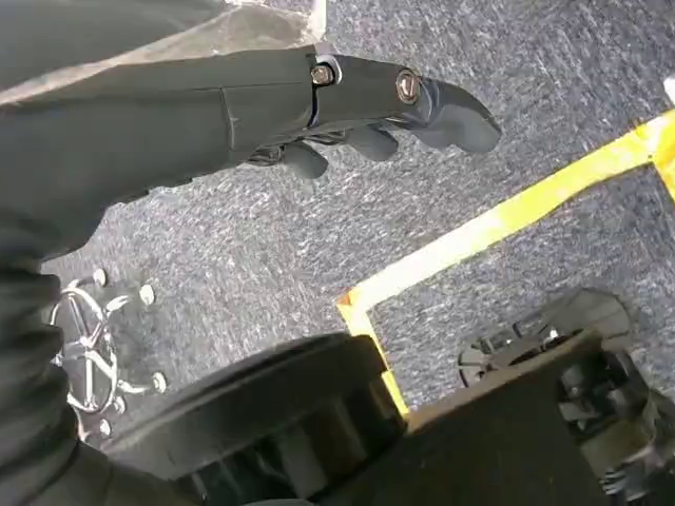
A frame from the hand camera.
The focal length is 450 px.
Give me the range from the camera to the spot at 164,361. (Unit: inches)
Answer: 40.5in.
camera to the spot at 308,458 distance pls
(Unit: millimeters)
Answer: 133mm.
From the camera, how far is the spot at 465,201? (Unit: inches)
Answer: 25.3in.
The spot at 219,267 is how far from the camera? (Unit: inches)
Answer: 36.7in.
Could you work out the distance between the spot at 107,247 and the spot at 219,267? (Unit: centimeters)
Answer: 39.0cm.
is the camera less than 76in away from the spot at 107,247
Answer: Yes.
